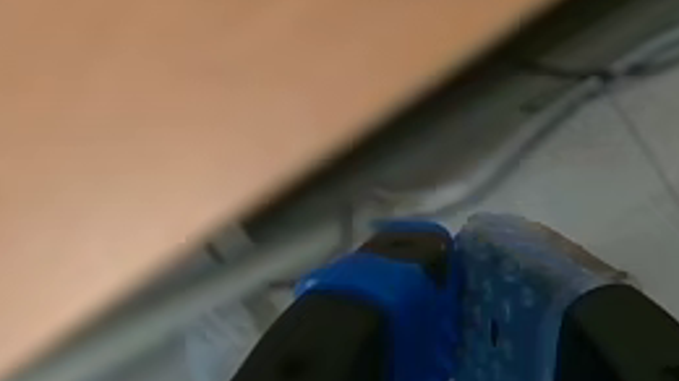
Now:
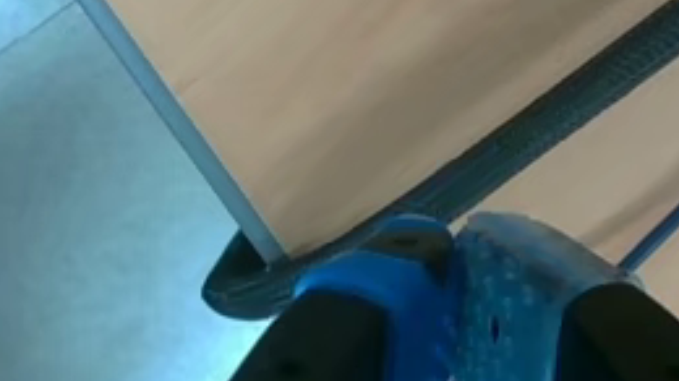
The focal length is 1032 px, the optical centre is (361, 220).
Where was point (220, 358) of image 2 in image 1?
out of view
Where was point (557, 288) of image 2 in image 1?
on the gripper
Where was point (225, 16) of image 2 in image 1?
out of view
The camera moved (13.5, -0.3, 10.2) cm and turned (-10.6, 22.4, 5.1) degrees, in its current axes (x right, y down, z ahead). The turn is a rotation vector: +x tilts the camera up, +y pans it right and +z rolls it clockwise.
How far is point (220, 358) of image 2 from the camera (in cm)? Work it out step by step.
In image 1: out of view, so can't triangulate
Depth ≈ 115.1 cm
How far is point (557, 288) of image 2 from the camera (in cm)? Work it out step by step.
In image 1: it moves with the camera, so can't triangulate
Depth ≈ 11.2 cm
